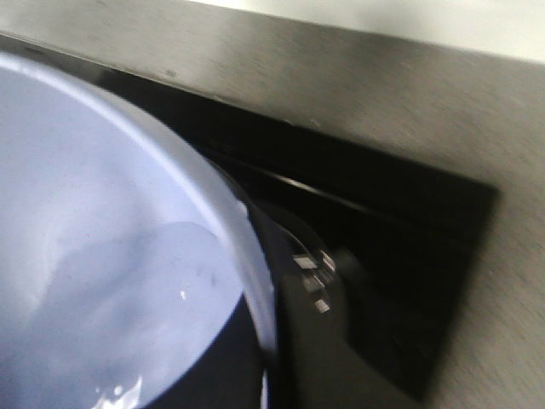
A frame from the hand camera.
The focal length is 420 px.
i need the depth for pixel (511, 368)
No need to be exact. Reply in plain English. Relative to the camera, pixel (511, 368) sits at a depth of 0.27 meters.
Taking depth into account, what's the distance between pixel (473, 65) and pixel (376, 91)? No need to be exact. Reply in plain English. The real-world distance between pixel (473, 65) and pixel (376, 91) is approximately 0.08 meters.
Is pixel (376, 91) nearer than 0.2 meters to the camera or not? No.
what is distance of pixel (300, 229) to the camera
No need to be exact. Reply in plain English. Looking through the camera, pixel (300, 229) is about 0.34 meters away.
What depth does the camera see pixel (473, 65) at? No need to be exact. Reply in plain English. Pixel (473, 65) is at a depth of 0.35 meters.
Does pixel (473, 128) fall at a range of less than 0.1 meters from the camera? No.
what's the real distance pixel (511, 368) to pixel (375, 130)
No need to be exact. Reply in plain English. The vector from pixel (511, 368) to pixel (375, 130) has a length of 0.20 meters.
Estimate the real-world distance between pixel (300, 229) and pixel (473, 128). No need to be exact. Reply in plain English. As the crow flies, pixel (300, 229) to pixel (473, 128) is 0.16 meters.
